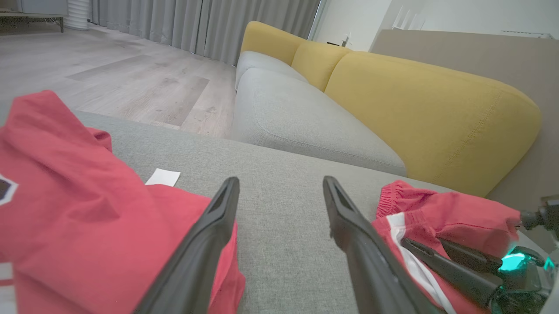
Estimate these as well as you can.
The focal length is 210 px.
[request] whats closer to the camera the spot at pixel column 308, row 164 or the spot at pixel column 437, row 80
Reply in plain English.
[reply] It looks like the spot at pixel column 308, row 164 is nearer.
[request] How far from the camera would you say the spot at pixel column 117, row 112 is? Reply in plain English.
[reply] The depth is 1037 millimetres.
[request] checking depth order, the spot at pixel column 401, row 46 or the spot at pixel column 496, row 246 nearer the camera? Reply in plain English.
[reply] The spot at pixel column 496, row 246 is closer.
[request] distance from camera to the spot at pixel column 173, row 35? Reply in plain English.
[reply] Maybe 2918 millimetres.
